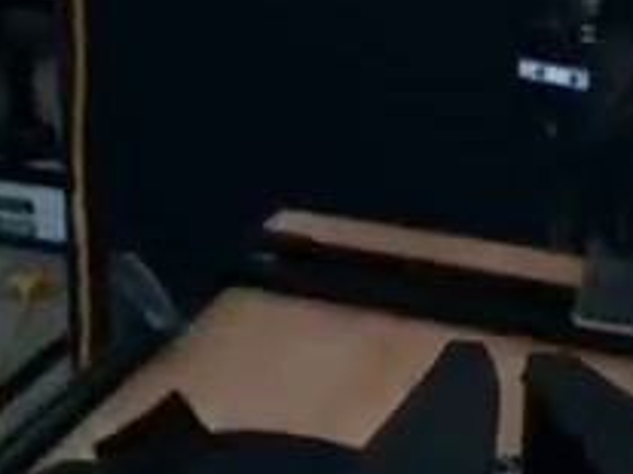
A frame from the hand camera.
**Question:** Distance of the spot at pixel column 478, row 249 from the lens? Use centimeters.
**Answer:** 93.6 cm

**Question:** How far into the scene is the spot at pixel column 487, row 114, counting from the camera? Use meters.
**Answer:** 1.327 m

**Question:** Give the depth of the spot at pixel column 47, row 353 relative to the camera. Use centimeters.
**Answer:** 259.2 cm

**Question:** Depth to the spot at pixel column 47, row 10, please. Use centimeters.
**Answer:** 280.5 cm

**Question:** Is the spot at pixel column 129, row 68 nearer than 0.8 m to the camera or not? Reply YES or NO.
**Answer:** NO

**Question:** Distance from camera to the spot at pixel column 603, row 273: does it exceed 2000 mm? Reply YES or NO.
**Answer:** NO

